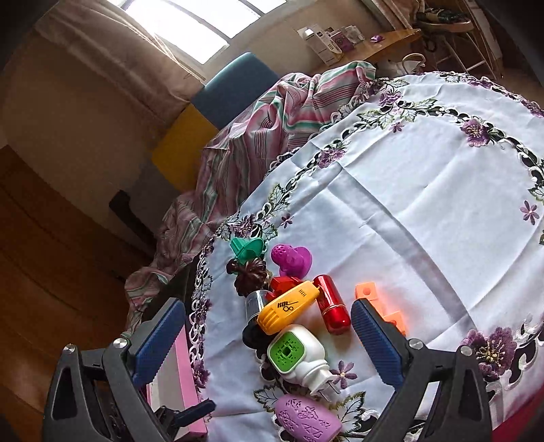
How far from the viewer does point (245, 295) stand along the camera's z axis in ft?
0.99

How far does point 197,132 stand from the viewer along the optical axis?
2.826 feet

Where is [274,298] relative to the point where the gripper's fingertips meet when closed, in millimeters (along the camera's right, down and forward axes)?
(8, 34, 108)

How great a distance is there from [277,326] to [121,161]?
1469mm

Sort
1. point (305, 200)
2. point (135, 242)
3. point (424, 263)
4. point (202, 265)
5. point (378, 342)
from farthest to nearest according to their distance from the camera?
point (135, 242)
point (202, 265)
point (305, 200)
point (424, 263)
point (378, 342)

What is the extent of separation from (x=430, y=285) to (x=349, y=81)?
48.8cm

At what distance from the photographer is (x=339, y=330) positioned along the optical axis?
18.0 centimetres

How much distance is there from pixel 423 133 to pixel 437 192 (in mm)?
127

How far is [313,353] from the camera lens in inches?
6.45

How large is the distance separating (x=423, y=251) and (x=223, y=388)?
31.5 centimetres

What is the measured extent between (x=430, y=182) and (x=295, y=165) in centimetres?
30.1

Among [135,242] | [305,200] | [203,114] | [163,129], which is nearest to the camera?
[305,200]

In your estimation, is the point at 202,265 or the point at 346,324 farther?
the point at 202,265

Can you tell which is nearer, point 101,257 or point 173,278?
point 173,278

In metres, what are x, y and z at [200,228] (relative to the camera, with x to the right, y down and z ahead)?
(-0.246, -0.033, 0.736)

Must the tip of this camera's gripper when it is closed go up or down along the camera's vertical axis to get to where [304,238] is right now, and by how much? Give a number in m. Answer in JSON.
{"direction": "up", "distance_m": 0.035}

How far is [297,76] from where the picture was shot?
536 mm

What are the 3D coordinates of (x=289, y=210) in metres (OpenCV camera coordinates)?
(0.039, -0.048, 0.371)

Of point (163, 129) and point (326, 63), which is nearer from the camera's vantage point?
point (326, 63)

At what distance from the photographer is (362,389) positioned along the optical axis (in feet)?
0.45

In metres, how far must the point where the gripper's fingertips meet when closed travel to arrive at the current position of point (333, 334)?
0.11

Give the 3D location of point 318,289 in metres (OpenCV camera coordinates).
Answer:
(0.056, 0.056, 0.218)

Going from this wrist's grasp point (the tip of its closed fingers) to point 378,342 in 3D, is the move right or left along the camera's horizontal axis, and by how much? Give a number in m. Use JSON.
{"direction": "right", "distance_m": 0.047}

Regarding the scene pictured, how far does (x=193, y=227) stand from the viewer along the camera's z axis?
2.463 feet

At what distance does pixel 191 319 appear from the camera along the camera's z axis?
40.7cm

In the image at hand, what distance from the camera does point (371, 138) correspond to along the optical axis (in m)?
0.31

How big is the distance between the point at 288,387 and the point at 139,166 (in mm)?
1448
